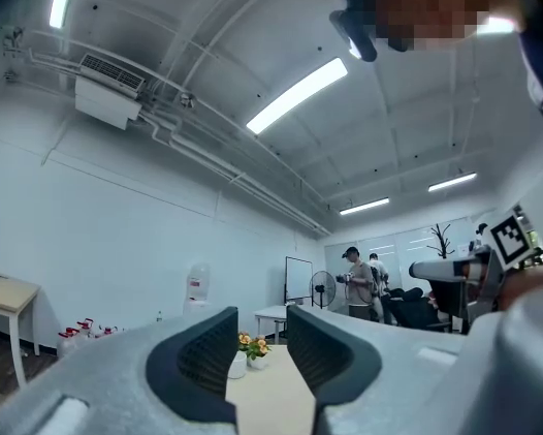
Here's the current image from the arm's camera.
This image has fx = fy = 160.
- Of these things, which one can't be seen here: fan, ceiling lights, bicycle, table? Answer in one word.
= Bicycle
- Which lies at a shorter distance from the camera: the spot at column 253, row 346 or the surface at column 326, row 169?
= spot at column 253, row 346
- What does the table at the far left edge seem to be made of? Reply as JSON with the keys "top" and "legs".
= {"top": "light wood or wood-look board", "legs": "white-painted metal, by the look of it"}
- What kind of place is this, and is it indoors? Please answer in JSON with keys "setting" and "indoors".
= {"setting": "a white-walled workspace or lab with exposed ceiling pipes", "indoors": true}
